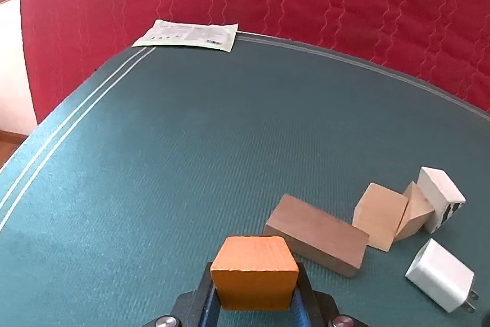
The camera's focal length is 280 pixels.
**How wide is the orange block at column 254, row 272, so I know how far to open the claw in cm?**
Approximately 3.0 cm

**I'm trying to tell which is farther from the camera, the white charger or the orange block at column 254, row 272.**
The white charger

